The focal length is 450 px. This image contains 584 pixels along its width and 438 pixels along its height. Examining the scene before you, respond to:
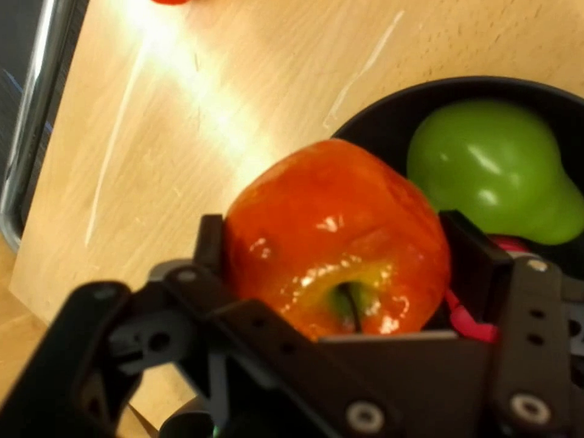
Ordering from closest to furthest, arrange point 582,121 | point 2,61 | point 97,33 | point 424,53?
point 582,121 → point 424,53 → point 97,33 → point 2,61

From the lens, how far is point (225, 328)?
88mm

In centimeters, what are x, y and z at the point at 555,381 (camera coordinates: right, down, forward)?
(4.3, 2.6, 7.5)

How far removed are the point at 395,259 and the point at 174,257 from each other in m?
0.281

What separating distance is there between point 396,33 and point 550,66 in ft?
0.262

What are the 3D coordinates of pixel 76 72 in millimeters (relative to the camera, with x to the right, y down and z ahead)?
(-177, -121, 360)

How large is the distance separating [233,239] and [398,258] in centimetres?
5.1

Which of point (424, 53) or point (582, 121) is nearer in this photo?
point (582, 121)

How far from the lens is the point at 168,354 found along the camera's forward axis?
11.5 cm

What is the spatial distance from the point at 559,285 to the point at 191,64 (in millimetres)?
271

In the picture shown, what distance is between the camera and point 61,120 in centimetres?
38.6

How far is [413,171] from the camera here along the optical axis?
230 millimetres

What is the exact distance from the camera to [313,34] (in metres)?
0.273

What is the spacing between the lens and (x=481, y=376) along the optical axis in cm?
8.5

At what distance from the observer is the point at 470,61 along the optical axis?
0.245 metres

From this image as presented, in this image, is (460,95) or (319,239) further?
(460,95)

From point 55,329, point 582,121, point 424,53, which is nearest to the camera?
point 55,329

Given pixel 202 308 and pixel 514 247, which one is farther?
pixel 514 247

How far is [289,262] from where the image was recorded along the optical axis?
13.1 centimetres

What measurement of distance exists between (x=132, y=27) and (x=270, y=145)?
13.7 centimetres

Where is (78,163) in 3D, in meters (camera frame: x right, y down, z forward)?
(-0.195, -0.051, 0.397)

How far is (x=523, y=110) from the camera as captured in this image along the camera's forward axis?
0.208 m

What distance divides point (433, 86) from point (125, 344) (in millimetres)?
177
